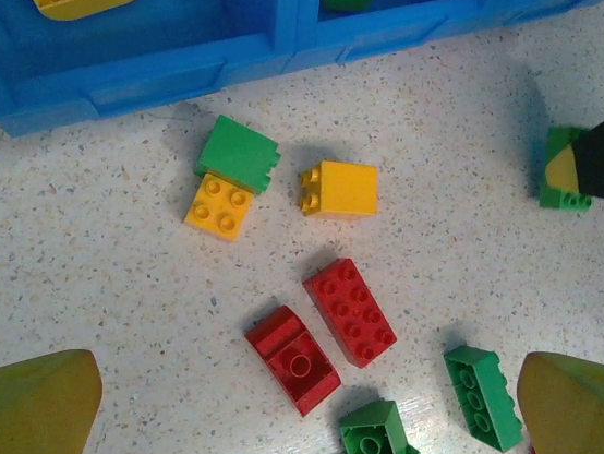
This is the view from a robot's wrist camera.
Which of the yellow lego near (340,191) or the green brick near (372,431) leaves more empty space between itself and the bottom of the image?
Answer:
the yellow lego
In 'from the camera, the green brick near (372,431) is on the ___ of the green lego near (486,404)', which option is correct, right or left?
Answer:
left
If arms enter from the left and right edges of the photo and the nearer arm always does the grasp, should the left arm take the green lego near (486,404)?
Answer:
no
